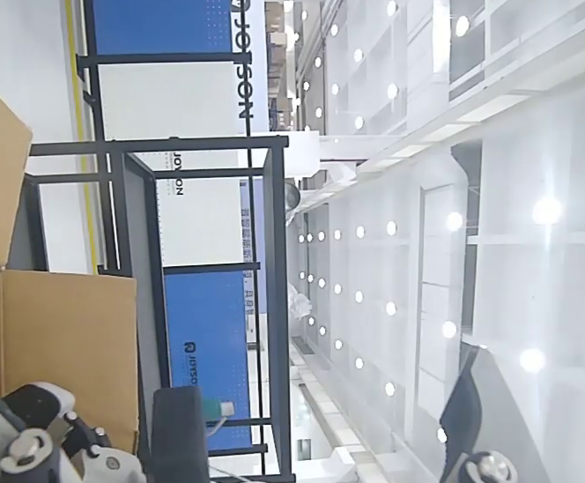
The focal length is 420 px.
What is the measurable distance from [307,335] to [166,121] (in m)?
5.019

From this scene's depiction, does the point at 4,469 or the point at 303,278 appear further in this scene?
the point at 303,278

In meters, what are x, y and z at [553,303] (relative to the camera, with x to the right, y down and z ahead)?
(2.607, 0.607, 4.284)

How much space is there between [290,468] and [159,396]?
82.8 cm

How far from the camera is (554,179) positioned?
4.400 metres

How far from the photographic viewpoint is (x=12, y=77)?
2013 mm

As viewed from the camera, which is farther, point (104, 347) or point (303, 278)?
point (303, 278)

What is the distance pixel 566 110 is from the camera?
439.7cm

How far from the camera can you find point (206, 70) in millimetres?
3085

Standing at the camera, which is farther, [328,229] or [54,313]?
[328,229]

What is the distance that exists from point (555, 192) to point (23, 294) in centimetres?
493.2

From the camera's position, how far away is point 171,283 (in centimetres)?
300.0

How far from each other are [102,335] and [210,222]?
271.0 cm

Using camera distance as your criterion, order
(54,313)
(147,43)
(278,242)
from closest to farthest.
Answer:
(54,313), (278,242), (147,43)

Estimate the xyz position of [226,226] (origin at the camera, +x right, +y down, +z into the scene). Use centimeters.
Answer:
(-46.8, -10.2, 307.6)

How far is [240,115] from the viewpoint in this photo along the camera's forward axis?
124.50 inches

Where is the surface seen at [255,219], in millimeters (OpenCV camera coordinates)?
(-267, -153, 3162)

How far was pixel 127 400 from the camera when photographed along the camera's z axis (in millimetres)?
386

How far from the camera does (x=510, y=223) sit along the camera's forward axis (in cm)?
480.9

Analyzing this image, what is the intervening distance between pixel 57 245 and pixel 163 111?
118.8 cm

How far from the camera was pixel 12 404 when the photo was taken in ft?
0.930

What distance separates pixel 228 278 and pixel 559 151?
3478 millimetres

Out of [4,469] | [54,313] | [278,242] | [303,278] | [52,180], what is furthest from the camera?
[303,278]
